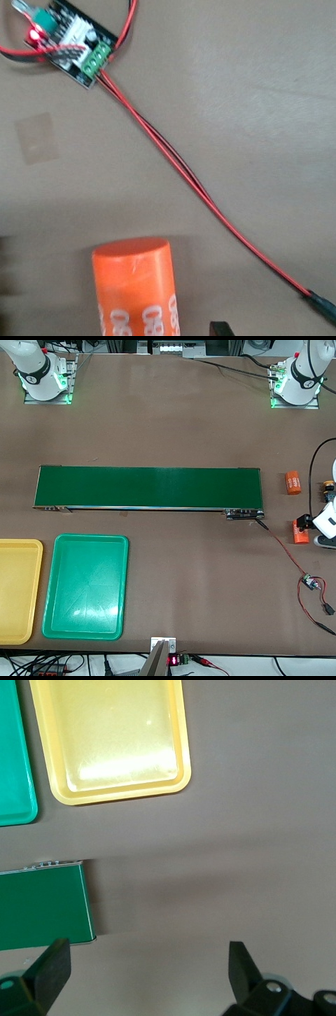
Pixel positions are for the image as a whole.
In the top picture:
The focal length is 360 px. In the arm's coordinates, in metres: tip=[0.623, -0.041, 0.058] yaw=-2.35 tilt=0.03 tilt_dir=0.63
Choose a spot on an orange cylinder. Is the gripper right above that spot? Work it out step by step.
Orange cylinder: pixel (138, 329)
Going straight down, the gripper lands at: (110, 307)
Error right in the image: about 0.015 m
Error up in the image: about -0.011 m
Image right, in the arm's axes = (cos(yaw), sin(yaw)) = (cos(-2.35), sin(-2.35)) = (-0.703, -0.711)
Image up, in the arm's axes = (-sin(yaw), cos(yaw)) = (0.711, -0.703)
Move = error right * image right + error up * image up = 0.015 * (-0.703, -0.711) + (-0.011) * (0.711, -0.703) = (-0.018, -0.003) m
New position = tip + move = (0.623, -0.041) + (-0.018, -0.003) = (0.605, -0.044) m
Distance to move = sqrt((-0.018)^2 + (-0.003)^2) = 0.018 m
Lined up (within 0.02 m)? 0.018 < 0.02, so yes
